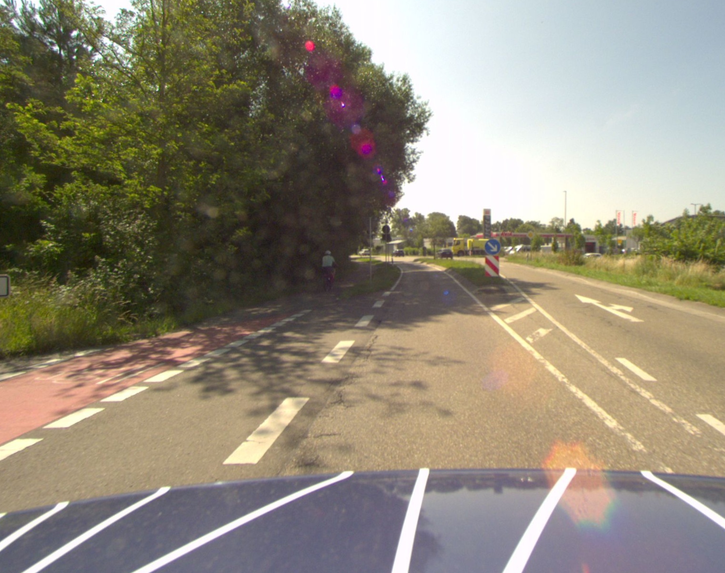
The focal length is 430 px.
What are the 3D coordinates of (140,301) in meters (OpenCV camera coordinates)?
(-5.10, 0.31, 11.18)

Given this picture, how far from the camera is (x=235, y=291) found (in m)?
16.9

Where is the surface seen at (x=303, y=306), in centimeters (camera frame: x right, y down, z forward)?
(-175, 60, 1449)

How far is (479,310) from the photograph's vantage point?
11.8m

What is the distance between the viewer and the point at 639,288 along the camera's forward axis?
1418 centimetres

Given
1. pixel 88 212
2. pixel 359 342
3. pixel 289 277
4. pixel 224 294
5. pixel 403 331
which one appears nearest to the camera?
pixel 359 342

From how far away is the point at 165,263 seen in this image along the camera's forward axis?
41.9 ft

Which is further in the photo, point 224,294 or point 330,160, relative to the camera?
point 330,160

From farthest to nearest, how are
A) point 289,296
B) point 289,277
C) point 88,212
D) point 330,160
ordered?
point 289,277 > point 330,160 > point 289,296 > point 88,212

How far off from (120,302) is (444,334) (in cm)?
876

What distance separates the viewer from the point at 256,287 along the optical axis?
59.2 ft

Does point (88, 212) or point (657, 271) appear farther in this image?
point (657, 271)

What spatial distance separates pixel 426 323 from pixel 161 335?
18.6 ft

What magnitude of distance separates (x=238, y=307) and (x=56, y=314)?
5.11 metres

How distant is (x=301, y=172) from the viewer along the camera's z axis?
744 inches

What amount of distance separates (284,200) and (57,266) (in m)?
10.4

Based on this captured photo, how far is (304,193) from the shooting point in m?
18.6

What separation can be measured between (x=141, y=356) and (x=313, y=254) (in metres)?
15.5

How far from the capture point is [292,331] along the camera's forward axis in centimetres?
994

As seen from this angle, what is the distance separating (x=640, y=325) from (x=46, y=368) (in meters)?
10.7

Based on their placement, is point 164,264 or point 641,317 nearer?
point 641,317

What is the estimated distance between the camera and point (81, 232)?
13989 millimetres

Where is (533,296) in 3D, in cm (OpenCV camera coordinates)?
(594, 36, 1418)
